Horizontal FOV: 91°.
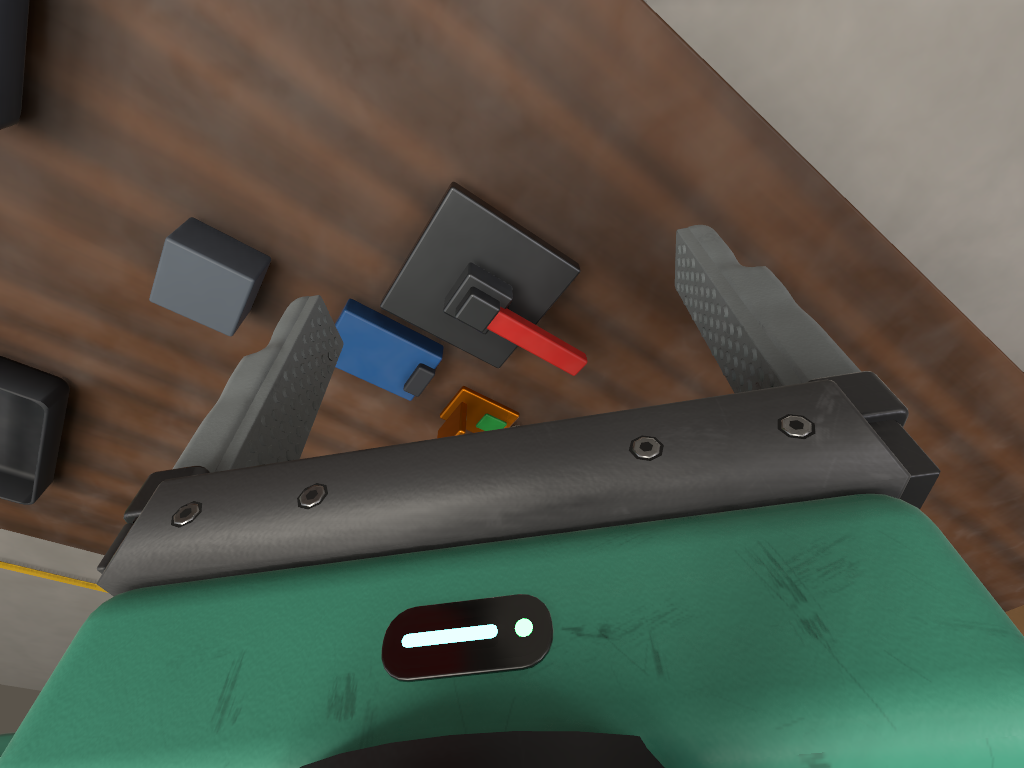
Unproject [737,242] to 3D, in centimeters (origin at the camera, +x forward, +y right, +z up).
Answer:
(34.6, 15.4, 9.7)

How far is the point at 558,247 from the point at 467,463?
0.290 meters

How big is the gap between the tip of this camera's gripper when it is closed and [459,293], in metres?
0.164

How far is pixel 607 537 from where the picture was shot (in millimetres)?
63

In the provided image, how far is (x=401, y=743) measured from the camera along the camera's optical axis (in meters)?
0.045

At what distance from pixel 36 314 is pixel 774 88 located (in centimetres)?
124.4

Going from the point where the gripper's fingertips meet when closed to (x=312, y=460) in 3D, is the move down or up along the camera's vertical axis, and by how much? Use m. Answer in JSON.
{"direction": "down", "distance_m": 0.043}

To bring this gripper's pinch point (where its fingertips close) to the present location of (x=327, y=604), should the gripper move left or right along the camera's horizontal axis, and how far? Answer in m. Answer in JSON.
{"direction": "left", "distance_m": 0.018}

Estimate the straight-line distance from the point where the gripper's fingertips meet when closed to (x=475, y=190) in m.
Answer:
0.182

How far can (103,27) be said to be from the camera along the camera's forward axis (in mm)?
260

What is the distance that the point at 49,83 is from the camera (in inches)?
10.82

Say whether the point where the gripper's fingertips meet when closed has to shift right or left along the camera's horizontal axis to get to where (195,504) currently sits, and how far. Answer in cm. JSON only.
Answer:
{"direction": "left", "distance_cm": 4.6}

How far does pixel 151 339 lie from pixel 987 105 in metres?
1.559

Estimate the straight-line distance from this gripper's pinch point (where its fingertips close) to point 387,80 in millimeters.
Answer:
191

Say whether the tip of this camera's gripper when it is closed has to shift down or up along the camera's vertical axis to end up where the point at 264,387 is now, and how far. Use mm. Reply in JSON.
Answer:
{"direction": "down", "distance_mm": 31}

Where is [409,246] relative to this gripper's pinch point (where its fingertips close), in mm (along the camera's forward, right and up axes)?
(179, -65, 62)

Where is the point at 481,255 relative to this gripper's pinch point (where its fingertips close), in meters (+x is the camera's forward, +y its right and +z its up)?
(0.165, -0.015, 0.053)

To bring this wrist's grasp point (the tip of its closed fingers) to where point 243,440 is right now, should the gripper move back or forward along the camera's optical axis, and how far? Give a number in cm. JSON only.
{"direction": "back", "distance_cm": 5.0}

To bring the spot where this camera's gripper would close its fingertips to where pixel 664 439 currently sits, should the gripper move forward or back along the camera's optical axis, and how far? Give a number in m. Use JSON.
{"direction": "back", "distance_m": 0.089}

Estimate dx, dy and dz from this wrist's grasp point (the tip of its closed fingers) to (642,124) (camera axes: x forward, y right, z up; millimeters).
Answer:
(135, 81, 122)
